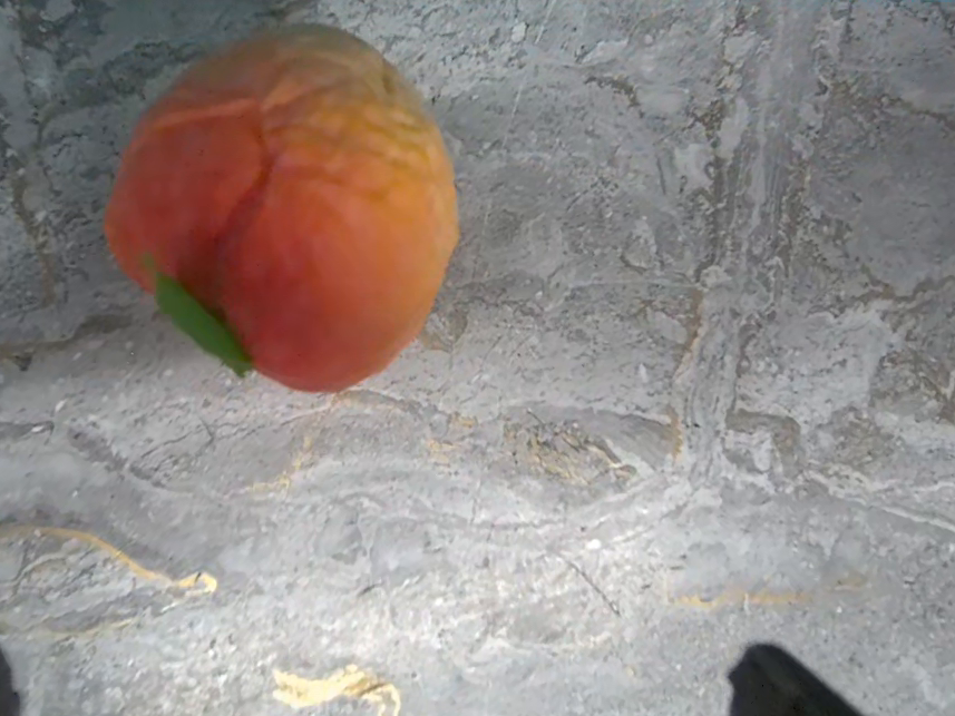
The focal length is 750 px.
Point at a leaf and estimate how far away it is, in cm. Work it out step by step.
Location: (197, 321)
Edges: (155, 283), (251, 370)
Apparent size = √((251 - 155)² + (370 - 283)²) = 130 px
Real size ≈ 2.2 cm
Depth = focal length × real size / apparent size = 750 × 2.2 / 130 = 12.7 cm
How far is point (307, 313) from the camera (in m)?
0.130
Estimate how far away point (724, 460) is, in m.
0.218
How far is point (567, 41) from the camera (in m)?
0.206
